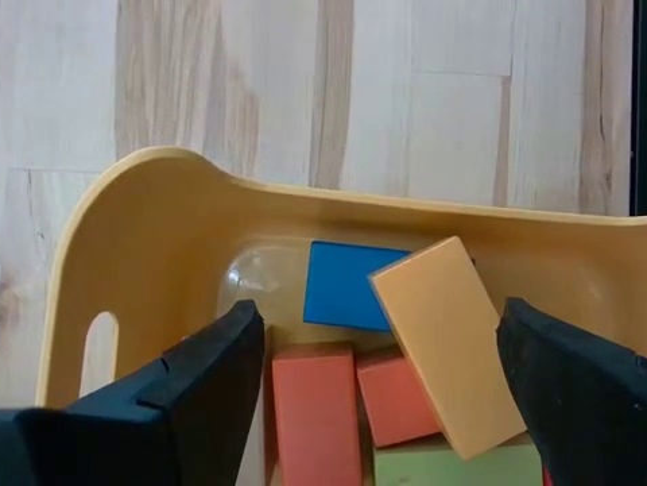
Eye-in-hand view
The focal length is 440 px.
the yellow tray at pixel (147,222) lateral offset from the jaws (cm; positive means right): -7.1
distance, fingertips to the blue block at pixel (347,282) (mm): 56
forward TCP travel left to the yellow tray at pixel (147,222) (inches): 1.4
